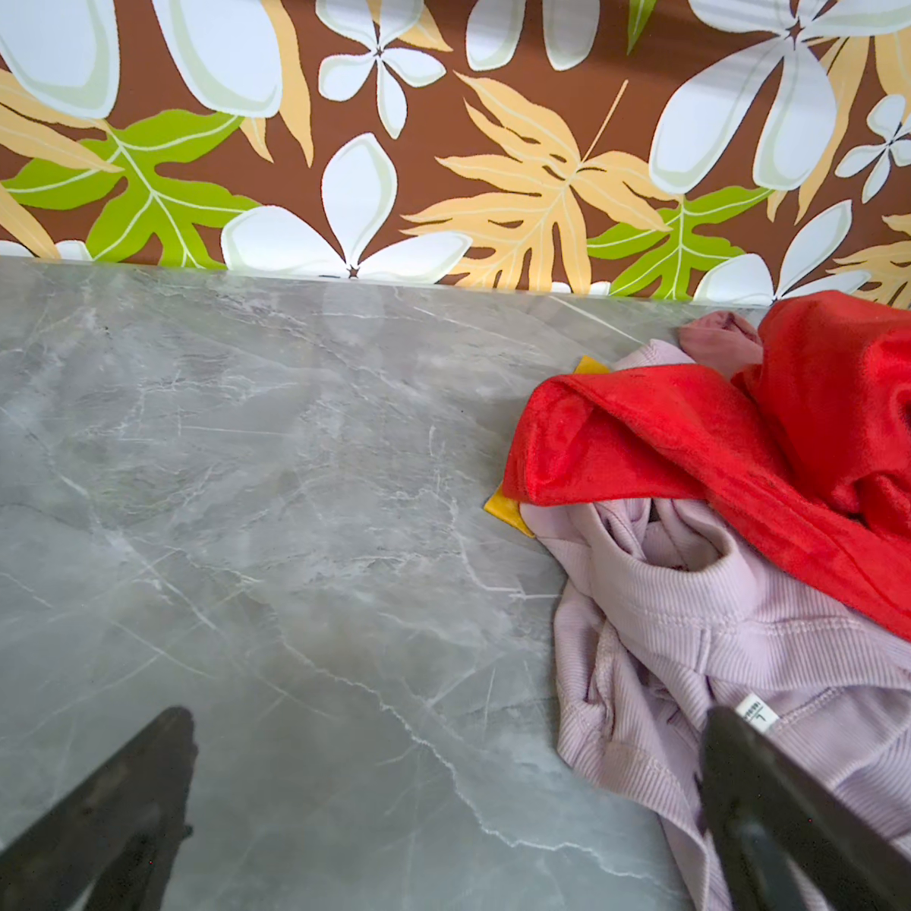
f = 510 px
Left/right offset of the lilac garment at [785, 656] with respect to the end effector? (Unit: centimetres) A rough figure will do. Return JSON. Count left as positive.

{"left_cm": -14}

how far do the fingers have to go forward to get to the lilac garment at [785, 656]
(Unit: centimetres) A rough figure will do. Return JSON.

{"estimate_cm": 8}

